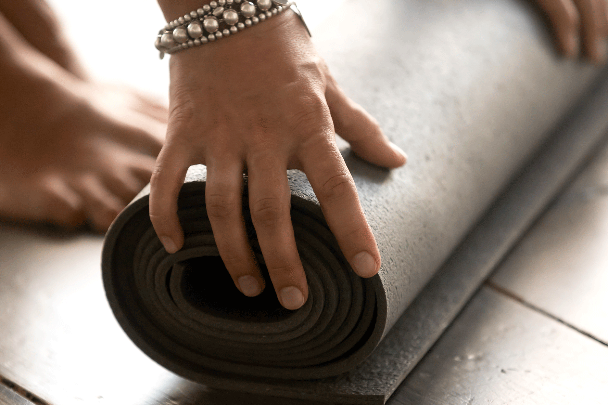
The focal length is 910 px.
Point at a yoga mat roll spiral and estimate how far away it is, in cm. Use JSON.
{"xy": [232, 318], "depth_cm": 41.8}
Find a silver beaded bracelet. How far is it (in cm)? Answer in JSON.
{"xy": [226, 16], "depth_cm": 39.5}
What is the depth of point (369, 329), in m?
0.417
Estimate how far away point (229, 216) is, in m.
0.384
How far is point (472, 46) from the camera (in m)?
0.518
